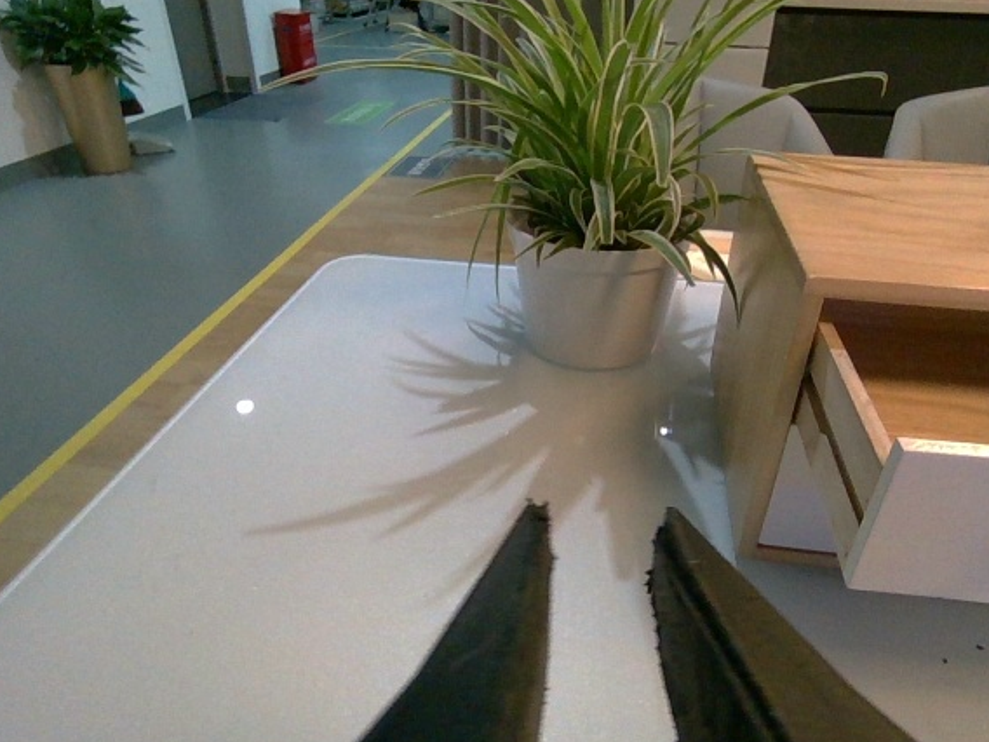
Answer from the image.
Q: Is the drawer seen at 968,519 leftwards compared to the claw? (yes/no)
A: No
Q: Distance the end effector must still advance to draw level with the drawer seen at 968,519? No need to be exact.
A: 5 inches
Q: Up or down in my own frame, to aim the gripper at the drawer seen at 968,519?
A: Down
